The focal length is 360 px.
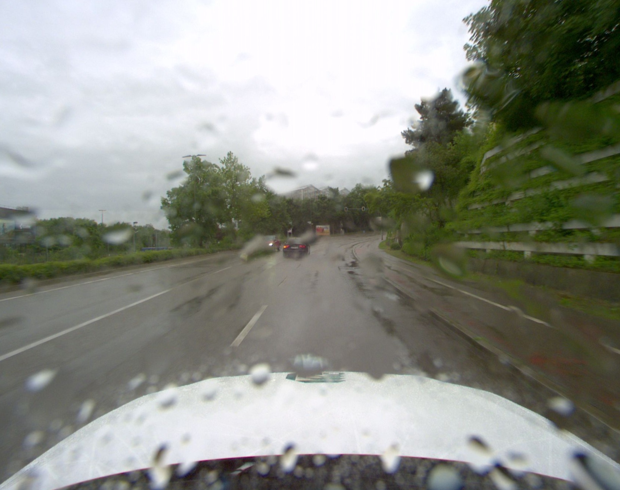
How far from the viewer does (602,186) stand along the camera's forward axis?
26.0ft

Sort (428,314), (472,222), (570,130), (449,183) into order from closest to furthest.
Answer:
(428,314), (570,130), (472,222), (449,183)

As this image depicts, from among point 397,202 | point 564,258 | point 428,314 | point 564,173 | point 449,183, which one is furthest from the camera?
point 449,183

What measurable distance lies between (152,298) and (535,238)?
10185mm

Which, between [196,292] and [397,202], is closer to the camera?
[196,292]

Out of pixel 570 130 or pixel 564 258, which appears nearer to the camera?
pixel 564 258

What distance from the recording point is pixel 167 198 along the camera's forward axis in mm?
31840

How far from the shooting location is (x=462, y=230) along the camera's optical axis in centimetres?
1561

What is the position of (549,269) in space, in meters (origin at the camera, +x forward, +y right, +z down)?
(9.01, 6.01, 0.59)

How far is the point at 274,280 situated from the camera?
1189 cm

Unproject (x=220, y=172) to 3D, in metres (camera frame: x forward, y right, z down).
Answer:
(38.22, -9.61, -7.67)

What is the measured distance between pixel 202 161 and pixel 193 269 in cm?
2005

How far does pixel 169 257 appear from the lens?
72.0 ft

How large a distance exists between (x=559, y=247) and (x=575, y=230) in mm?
585

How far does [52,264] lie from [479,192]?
53.3ft

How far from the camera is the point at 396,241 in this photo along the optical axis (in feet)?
115

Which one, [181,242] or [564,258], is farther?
[181,242]

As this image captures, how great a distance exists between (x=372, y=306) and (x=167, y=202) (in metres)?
28.4

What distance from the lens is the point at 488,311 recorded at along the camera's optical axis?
21.3ft

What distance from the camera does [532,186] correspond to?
10.9m

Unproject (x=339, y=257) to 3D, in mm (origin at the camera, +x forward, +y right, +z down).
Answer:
(24220, 1960, 855)

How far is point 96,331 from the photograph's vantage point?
5.84 m

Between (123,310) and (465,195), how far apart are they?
48.4 feet
